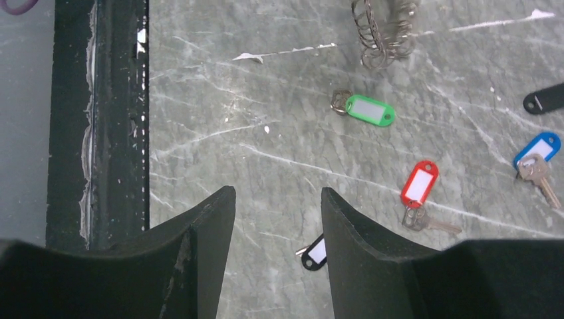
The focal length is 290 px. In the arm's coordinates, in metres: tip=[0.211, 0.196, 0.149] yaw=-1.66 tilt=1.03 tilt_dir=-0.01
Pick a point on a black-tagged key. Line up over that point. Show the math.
Black-tagged key: pixel (543, 101)
Where the gripper would land: (299, 199)
Offset right in the image ≈ 0.235 m
Offset up in the image ≈ 0.093 m
Image right, in the arm's axes = (cos(yaw), sin(yaw)) = (cos(-1.66), sin(-1.66)) = (-0.089, -0.996)
Image up, in the arm's axes = (-sin(yaw), cos(yaw)) = (0.996, -0.089)
Move = offset right × image right + offset up × image up = 0.235 × (-0.089, -0.996) + 0.093 × (0.996, -0.089) = (0.072, -0.242) m
Target = tip + move = (0.211, 0.196) + (0.072, -0.242) = (0.283, -0.046) m
Length of the move = √(0.072² + (-0.242)²) = 0.252 m
Already lined up (within 0.02 m)? 0.252 ≥ 0.02, so no
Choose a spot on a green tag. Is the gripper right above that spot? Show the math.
Green tag: pixel (367, 109)
Where the gripper would land: (299, 199)
Offset right in the image ≈ 0.069 m
Offset up in the image ≈ 0.090 m
Image right, in the arm's axes = (cos(yaw), sin(yaw)) = (cos(-1.66), sin(-1.66)) = (-0.089, -0.996)
Image up, in the arm's axes = (-sin(yaw), cos(yaw)) = (0.996, -0.089)
Move = offset right × image right + offset up × image up = 0.069 × (-0.089, -0.996) + 0.090 × (0.996, -0.089) = (0.083, -0.077) m
Target = tip + move = (0.211, 0.196) + (0.083, -0.077) = (0.294, 0.119) m
Length of the move = √(0.083² + (-0.077)²) = 0.113 m
Lined up (within 0.02 m)? 0.113 ≥ 0.02, so no
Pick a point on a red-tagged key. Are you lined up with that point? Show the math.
Red-tagged key: pixel (416, 191)
Where the gripper would land: (299, 199)
Offset right in the image ≈ 0.112 m
Offset up in the image ≈ 0.008 m
Image right, in the arm's axes = (cos(yaw), sin(yaw)) = (cos(-1.66), sin(-1.66)) = (-0.089, -0.996)
Image up, in the arm's axes = (-sin(yaw), cos(yaw)) = (0.996, -0.089)
Move = offset right × image right + offset up × image up = 0.112 × (-0.089, -0.996) + 0.008 × (0.996, -0.089) = (-0.002, -0.112) m
Target = tip + move = (0.211, 0.196) + (-0.002, -0.112) = (0.209, 0.084) m
Length of the move = √((-0.002)² + (-0.112)²) = 0.112 m
Lined up (within 0.02 m)? 0.112 ≥ 0.02, so no
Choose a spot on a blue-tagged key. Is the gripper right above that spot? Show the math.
Blue-tagged key: pixel (545, 144)
Where the gripper would land: (299, 199)
Offset right in the image ≈ 0.231 m
Offset up in the image ≈ 0.051 m
Image right, in the arm's axes = (cos(yaw), sin(yaw)) = (cos(-1.66), sin(-1.66)) = (-0.089, -0.996)
Image up, in the arm's axes = (-sin(yaw), cos(yaw)) = (0.996, -0.089)
Move = offset right × image right + offset up × image up = 0.231 × (-0.089, -0.996) + 0.051 × (0.996, -0.089) = (0.030, -0.235) m
Target = tip + move = (0.211, 0.196) + (0.030, -0.235) = (0.241, -0.039) m
Length of the move = √(0.030² + (-0.235)²) = 0.237 m
Lined up (within 0.02 m)? 0.237 ≥ 0.02, so no
